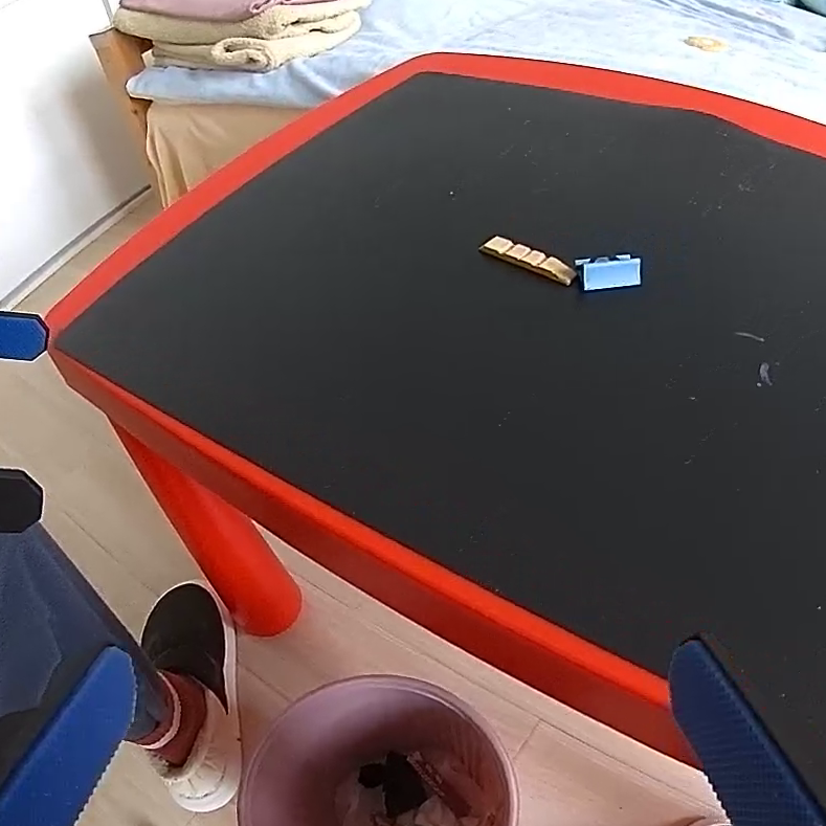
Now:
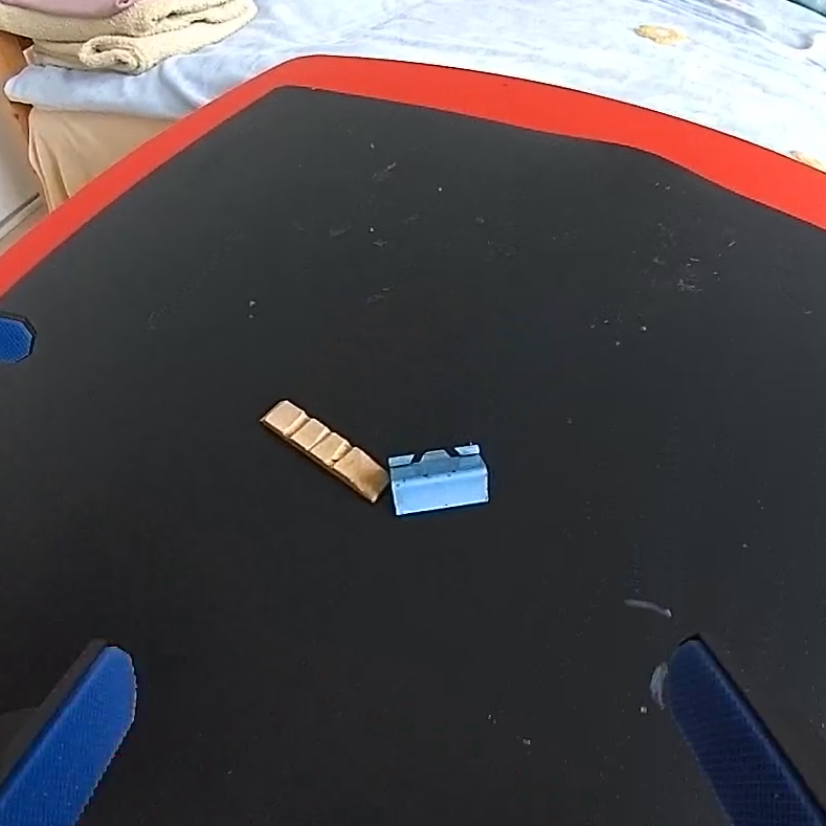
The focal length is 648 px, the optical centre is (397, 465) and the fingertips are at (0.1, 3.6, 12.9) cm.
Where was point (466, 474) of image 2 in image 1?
[629, 262]
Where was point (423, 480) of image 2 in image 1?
[603, 263]
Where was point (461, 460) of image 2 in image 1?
[619, 261]
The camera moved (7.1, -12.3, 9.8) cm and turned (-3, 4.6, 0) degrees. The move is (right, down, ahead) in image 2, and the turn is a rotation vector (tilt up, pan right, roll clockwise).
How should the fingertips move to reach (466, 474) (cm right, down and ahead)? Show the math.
Same point in image 1: (629, 262)
Lens distortion: too large to triangulate
Depth by eye ≈ 21.1 cm
Right of the camera = (x - centre x) × depth / focal length = (466 - 397) × 21.1 / 648 = 2.2 cm
Down from the camera = (y - centre y) × depth / focal length = (474 - 465) × 21.1 / 648 = 0.3 cm
From the fingertips = (right, down, depth) - fingertips = (2.2, 0.3, 21.1) - (0.1, 3.6, 12.9) = (2.1, -3.3, 8.2) cm
Is that point where the fingertips would close? no
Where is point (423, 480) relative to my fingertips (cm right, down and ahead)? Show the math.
Same point in image 1: (603, 263)
Lens distortion: too large to triangulate
Depth by eye ≈ 21.0 cm
Right of the camera = (x - centre x) × depth / focal length = (423 - 397) × 21.0 / 648 = 0.8 cm
Down from the camera = (y - centre y) × depth / focal length = (480 - 465) × 21.0 / 648 = 0.5 cm
From the fingertips = (right, down, depth) - fingertips = (0.8, 0.5, 21.0) - (0.1, 3.6, 12.9) = (0.7, -3.1, 8.1) cm
Is that point where the fingertips would close? no
